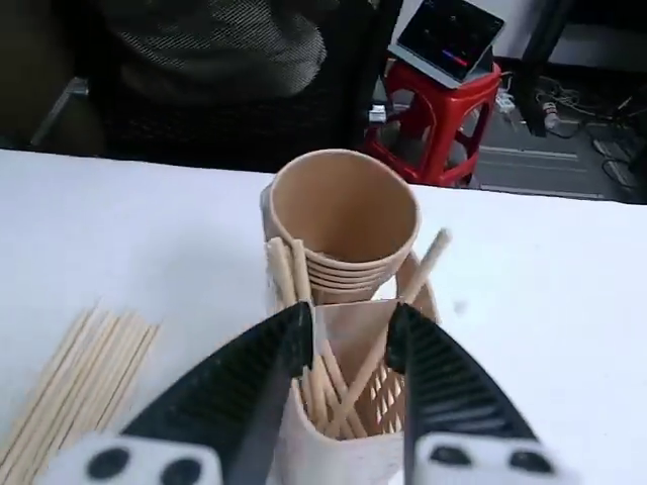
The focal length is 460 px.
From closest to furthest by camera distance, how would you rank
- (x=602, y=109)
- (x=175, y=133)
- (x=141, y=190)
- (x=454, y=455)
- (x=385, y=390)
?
(x=454, y=455)
(x=385, y=390)
(x=141, y=190)
(x=175, y=133)
(x=602, y=109)

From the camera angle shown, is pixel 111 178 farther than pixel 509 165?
No

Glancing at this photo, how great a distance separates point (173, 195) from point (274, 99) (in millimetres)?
274

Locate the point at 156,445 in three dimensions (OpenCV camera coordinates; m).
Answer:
(-0.028, 0.036, 0.079)

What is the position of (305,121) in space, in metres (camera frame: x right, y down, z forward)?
(-0.019, -0.175, 0.699)

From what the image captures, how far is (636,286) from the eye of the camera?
0.435m

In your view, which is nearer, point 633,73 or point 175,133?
point 175,133

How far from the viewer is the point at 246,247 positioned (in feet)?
1.375

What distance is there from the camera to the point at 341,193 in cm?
26.4

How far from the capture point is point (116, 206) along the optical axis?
1.425ft

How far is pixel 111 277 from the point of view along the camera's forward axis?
0.388 metres

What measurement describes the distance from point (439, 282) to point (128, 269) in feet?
0.899

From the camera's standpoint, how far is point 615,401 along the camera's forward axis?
1.189ft

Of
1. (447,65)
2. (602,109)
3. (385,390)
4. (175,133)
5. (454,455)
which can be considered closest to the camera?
(454,455)

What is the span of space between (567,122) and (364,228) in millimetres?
1875

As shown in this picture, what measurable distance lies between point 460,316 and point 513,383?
2.57 inches

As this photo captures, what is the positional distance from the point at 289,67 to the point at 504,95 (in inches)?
61.08

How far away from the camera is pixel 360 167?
9.87 inches

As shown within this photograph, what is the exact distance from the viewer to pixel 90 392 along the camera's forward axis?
329 millimetres

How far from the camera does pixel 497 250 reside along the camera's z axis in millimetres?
449

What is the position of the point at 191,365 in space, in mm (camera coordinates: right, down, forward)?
(-96, 97, 348)

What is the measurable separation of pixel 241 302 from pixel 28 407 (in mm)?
164
